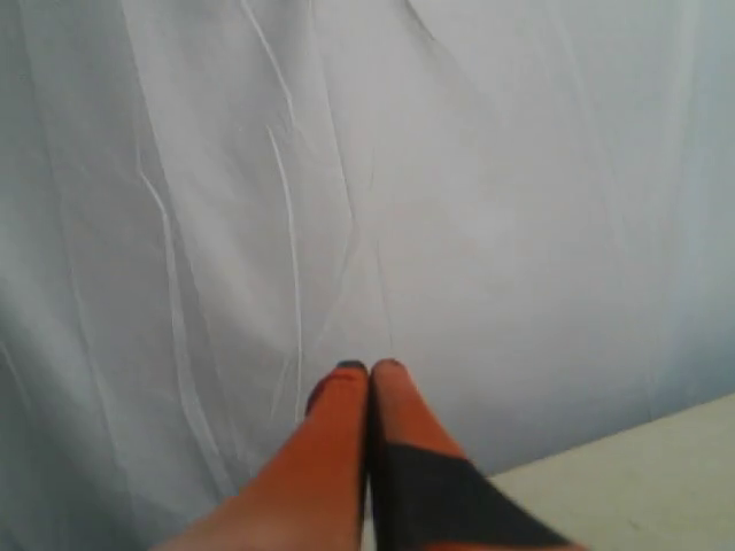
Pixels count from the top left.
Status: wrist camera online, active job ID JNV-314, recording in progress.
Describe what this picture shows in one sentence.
Blurry orange and black gripper fingers point toward a pale surface, with a creased, whitish sheet of fabric hanging behind it.
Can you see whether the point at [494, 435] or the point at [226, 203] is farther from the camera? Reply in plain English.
I think the point at [494, 435].
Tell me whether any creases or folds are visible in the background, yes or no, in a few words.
Yes, there are creases.
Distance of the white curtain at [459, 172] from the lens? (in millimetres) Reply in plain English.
It's roughly 810 millimeters from the lens.
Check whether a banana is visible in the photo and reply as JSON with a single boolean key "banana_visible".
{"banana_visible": false}
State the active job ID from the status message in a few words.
JNV-314
